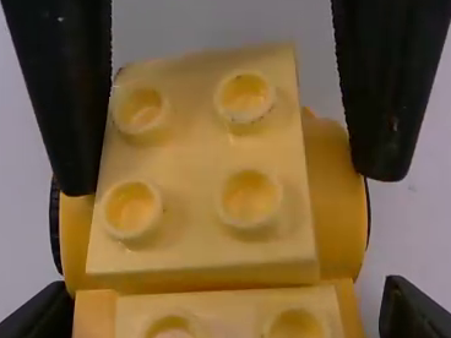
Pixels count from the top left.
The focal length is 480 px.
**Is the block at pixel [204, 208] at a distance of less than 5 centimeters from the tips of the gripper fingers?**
yes

